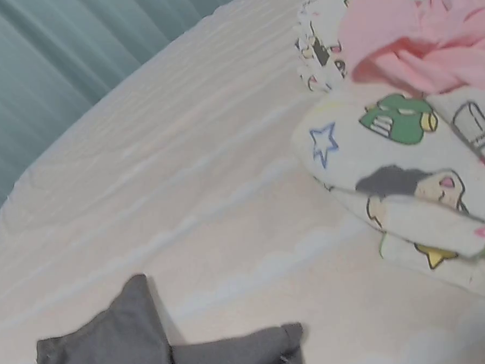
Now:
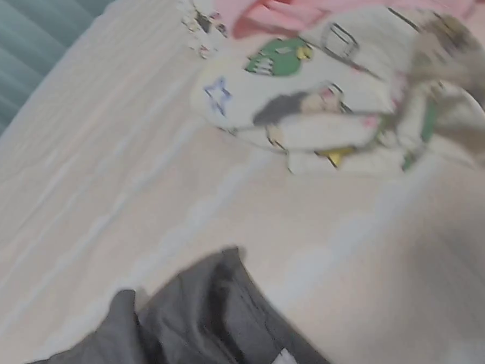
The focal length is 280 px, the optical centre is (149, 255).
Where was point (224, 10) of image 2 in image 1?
[349, 46]
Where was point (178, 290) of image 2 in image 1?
[222, 349]
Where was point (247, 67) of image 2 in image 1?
[363, 120]
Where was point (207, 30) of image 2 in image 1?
[323, 61]
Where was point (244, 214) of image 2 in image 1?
[317, 286]
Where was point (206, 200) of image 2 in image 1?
[279, 255]
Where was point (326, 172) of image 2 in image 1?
[419, 270]
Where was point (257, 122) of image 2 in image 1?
[360, 188]
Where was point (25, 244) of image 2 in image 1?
[82, 232]
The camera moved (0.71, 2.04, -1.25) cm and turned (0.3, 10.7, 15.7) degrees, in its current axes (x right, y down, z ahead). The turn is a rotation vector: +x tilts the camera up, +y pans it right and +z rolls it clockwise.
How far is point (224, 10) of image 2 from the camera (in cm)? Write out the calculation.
Same point in image 1: (349, 46)
Lens distortion: too large to triangulate
Estimated depth ≈ 16.0 cm
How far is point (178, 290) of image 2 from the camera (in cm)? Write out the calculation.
Same point in image 1: (222, 349)
Lens distortion: small
Without the rotation = (222, 349) rotated by (-0.3, -10.7, -15.7) degrees = (191, 332)
Parallax in y = 332 - 290 = 42 px
Pixels from centre = 332 - 255 = 77 px
Depth = (focal length × move down - pixels from centre × move ahead) / parallax = (280 × 2.04 - 77 × (-1.25)) / 42 = (571.2 - (-96.25)) / 42 = 667.45 / 42 = 15.9 cm
